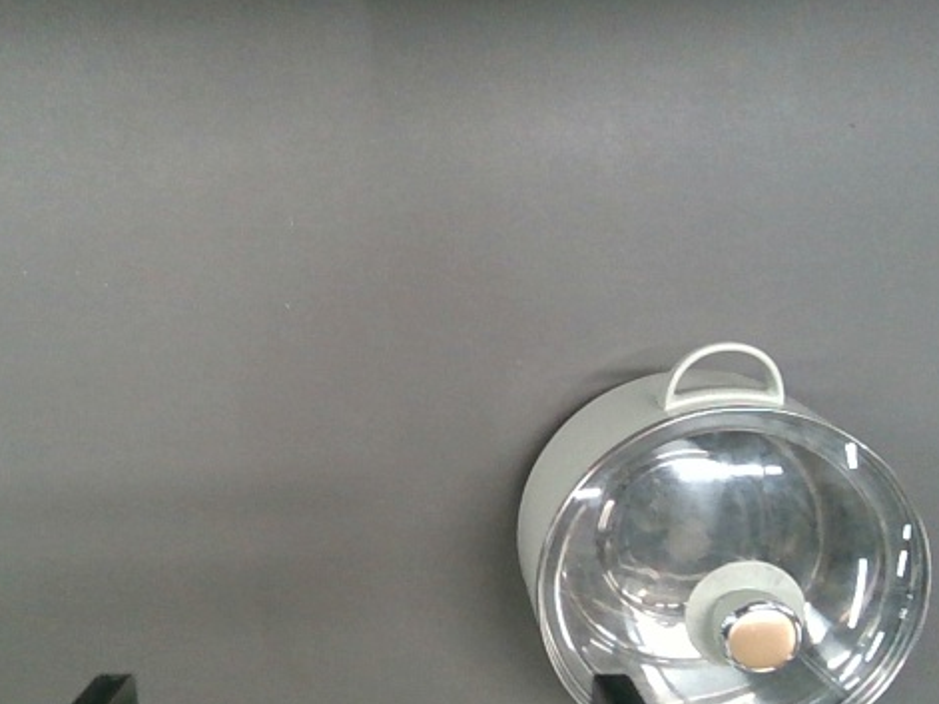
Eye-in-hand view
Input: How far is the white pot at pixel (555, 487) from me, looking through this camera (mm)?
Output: 511 mm
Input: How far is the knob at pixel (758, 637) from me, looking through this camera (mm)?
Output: 425 mm
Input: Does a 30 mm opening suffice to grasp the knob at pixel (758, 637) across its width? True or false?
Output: false
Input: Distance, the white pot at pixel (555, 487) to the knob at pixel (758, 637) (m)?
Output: 0.150 m
